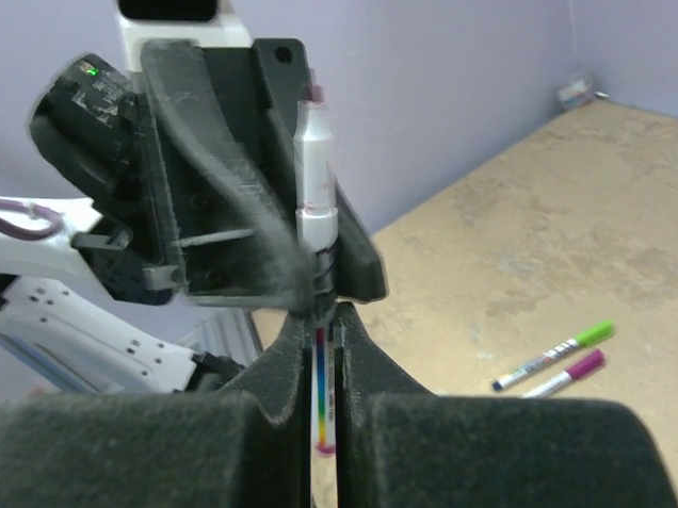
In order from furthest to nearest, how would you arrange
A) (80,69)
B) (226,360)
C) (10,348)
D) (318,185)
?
(10,348)
(226,360)
(80,69)
(318,185)

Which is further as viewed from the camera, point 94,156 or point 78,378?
point 78,378

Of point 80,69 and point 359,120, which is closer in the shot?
point 80,69

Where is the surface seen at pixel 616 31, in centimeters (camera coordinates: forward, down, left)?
(72.3, -34.7, -43.2)

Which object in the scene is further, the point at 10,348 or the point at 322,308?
the point at 10,348

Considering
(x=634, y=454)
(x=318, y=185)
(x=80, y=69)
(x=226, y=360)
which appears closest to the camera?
(x=634, y=454)

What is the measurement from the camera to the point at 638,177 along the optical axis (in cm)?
63.2

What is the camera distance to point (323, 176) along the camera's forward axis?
120 mm

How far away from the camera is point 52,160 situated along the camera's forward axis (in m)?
0.261

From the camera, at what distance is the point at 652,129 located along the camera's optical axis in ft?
2.259

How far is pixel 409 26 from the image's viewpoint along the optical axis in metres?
0.700

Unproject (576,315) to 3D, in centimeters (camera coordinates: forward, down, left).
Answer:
(52.1, 7.0, -26.7)

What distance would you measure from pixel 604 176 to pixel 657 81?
18.7 centimetres

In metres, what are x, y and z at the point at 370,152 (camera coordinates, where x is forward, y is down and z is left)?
(0.773, -0.169, -0.052)

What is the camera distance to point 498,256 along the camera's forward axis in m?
0.638

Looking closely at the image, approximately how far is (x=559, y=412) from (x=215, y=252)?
15.2 centimetres

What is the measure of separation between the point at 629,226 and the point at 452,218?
0.804 feet

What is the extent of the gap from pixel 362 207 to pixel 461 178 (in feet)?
0.638

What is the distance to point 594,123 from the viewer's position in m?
0.760

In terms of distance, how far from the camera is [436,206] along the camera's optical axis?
781 millimetres

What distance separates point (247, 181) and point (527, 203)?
63.0cm

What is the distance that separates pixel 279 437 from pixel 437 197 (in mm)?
782

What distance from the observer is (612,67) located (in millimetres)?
763
